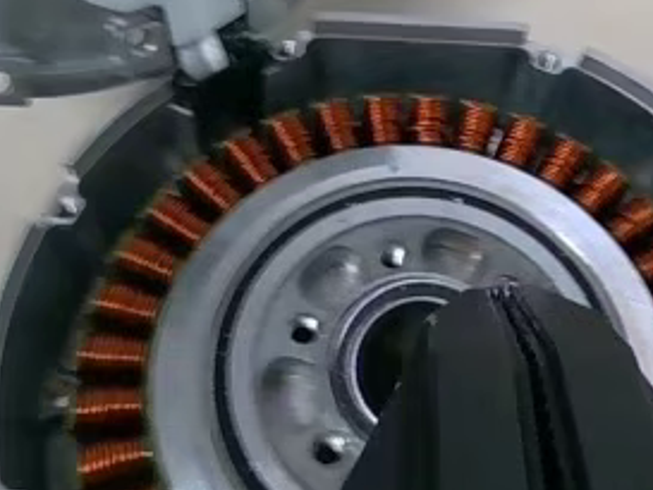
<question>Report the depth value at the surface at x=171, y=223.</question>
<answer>roughly 114 millimeters</answer>
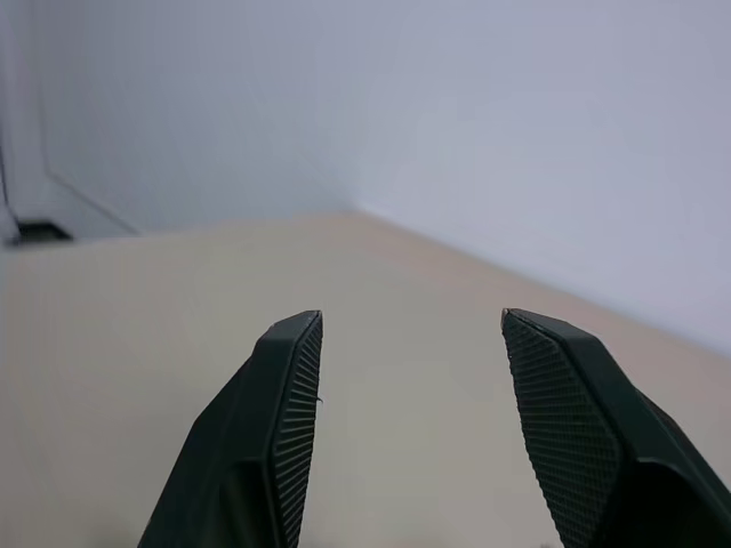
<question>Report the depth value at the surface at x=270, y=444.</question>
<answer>roughly 60 millimeters</answer>
